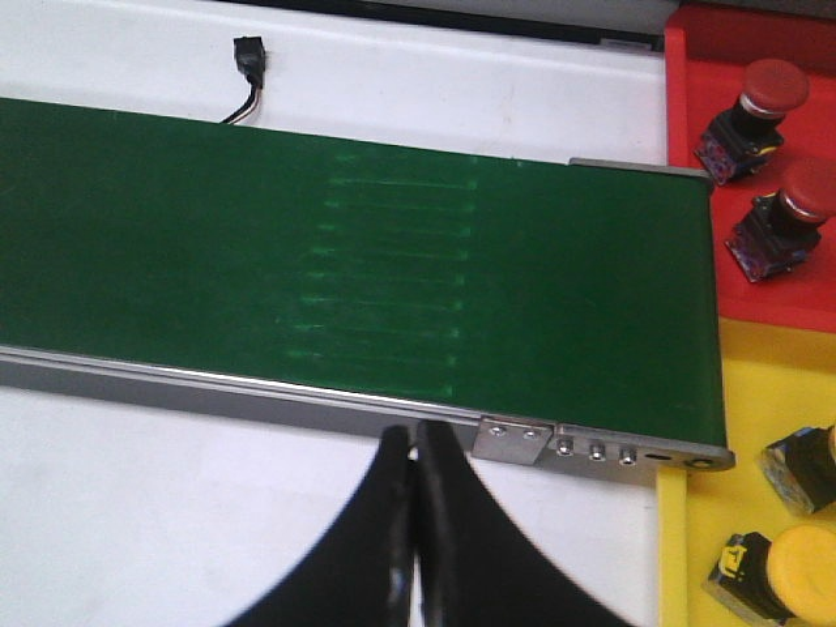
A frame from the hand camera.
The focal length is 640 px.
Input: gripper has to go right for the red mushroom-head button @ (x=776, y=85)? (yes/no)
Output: Yes
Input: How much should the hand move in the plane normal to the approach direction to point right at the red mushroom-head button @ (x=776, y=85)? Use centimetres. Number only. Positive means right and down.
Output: (20.2, -5.5)
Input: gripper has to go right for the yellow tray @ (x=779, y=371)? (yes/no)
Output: Yes
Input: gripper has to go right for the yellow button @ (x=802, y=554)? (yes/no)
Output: Yes
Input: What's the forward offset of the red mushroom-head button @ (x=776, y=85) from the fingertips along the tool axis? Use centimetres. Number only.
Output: 29.2
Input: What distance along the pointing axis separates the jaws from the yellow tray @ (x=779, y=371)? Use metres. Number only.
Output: 0.237
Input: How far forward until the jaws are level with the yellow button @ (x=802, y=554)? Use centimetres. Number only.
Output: 11.0
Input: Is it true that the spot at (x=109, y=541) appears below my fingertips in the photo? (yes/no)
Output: Yes
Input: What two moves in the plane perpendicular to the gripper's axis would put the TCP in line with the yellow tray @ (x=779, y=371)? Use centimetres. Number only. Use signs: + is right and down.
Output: (20.5, 9.9)
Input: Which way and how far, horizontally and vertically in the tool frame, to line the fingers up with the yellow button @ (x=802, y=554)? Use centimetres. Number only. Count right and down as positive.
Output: (15.1, 11.6)
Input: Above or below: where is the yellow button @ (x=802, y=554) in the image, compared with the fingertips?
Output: Below
